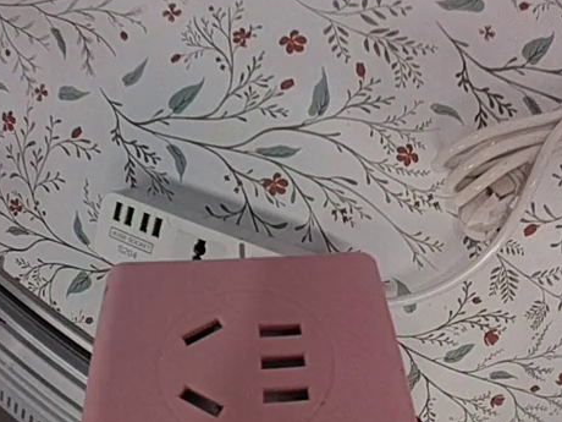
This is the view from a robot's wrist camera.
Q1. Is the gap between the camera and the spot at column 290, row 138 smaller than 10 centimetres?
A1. Nope

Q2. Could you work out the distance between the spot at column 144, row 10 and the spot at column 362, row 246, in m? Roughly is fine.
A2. Approximately 0.23 metres

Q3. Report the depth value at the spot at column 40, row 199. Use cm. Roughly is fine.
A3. Approximately 31 centimetres

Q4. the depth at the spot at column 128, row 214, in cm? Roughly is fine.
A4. Approximately 27 centimetres

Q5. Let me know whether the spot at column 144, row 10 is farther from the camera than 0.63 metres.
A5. Nope

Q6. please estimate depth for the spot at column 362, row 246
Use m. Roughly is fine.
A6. Approximately 0.27 metres

